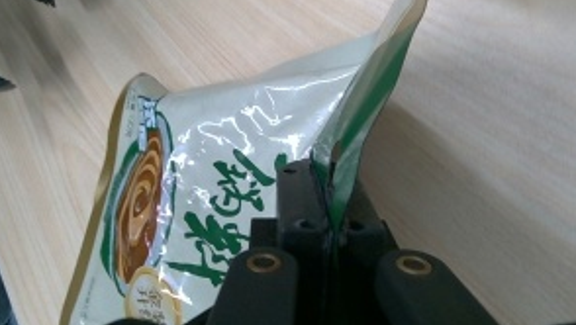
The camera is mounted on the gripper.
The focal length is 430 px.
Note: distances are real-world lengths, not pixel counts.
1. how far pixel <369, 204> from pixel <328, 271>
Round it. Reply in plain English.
The direct distance between pixel <369, 204> and pixel <328, 271> works out to 2 centimeters.
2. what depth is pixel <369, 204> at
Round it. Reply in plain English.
Measured from the camera, pixel <369, 204> is 9 centimeters away.
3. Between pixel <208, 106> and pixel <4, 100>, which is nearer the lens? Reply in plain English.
Pixel <4, 100> and pixel <208, 106> differ in depth, and the closer of them is pixel <208, 106>.
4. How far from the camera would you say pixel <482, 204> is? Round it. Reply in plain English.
The image puts pixel <482, 204> at a depth of 13 centimeters.
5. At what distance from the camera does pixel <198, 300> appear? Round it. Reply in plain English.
The z-distance from the camera to pixel <198, 300> is 15 centimeters.
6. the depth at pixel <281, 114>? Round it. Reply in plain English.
The image puts pixel <281, 114> at a depth of 15 centimeters.
